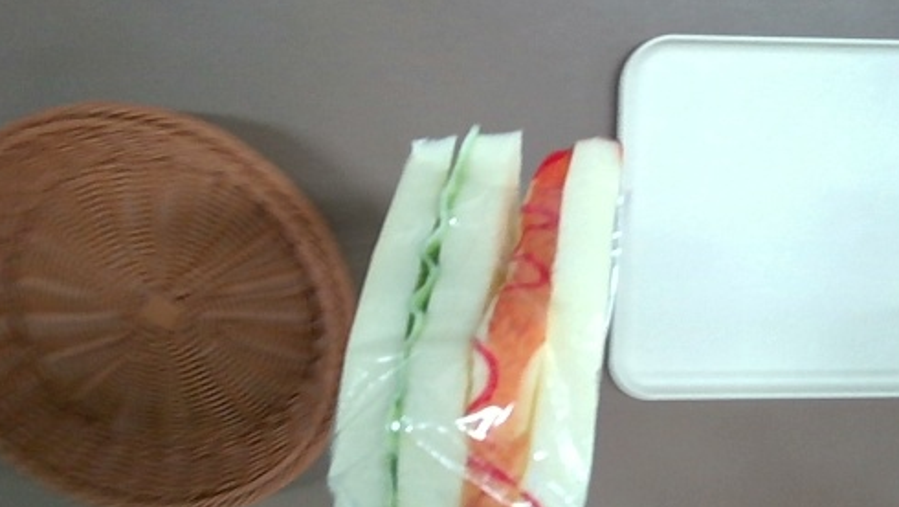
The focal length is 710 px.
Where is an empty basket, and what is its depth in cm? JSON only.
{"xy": [131, 311], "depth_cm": 52.2}
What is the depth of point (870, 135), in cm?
51.2
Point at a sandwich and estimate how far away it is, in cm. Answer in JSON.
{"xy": [479, 394], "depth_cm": 13.4}
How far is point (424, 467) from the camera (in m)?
0.13
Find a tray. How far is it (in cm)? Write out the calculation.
Pixel: (855, 210)
Opposite edges: (867, 396), (874, 42)
Apparent size = √((874 − 867)² + (396 − 42)²) = 354 px
True size ≈ 26.9 cm
Depth = focal length × true size ÷ apparent size = 710 × 26.9 ÷ 354 = 54.0 cm
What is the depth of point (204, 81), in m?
0.49
